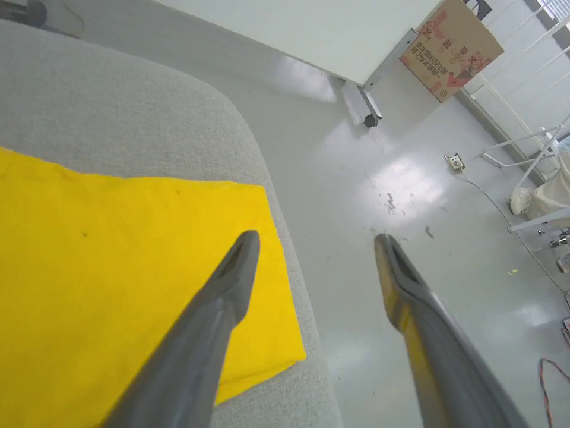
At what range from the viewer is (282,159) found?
0.933 metres

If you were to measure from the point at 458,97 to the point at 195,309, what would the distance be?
2.945m

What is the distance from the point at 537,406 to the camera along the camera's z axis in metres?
0.962

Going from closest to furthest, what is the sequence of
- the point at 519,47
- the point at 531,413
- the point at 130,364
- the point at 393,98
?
1. the point at 130,364
2. the point at 531,413
3. the point at 393,98
4. the point at 519,47

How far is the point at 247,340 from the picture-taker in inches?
7.46

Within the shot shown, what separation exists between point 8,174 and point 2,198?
1.6 cm

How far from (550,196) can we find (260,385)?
2.182 m

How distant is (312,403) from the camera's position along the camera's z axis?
188 mm

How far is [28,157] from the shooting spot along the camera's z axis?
173 mm

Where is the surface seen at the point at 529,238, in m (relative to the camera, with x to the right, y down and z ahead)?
(1.502, 0.152, 1.677)

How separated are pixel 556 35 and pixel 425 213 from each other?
2.086 m

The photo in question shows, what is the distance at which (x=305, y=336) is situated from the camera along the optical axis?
0.212 meters

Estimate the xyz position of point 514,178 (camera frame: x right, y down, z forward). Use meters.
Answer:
(1.767, -0.272, 2.111)

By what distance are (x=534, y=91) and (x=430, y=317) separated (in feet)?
10.259

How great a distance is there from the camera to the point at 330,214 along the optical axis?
92.3cm

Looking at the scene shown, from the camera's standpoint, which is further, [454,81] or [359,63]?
[454,81]

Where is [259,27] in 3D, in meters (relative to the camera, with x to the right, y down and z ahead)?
(-0.080, -0.590, 0.923)

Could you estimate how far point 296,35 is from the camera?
97.7 centimetres

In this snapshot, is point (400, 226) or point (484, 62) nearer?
point (400, 226)

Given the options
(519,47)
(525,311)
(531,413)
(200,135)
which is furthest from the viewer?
(519,47)

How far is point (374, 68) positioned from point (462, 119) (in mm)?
1392

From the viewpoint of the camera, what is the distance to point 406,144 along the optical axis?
1.434m
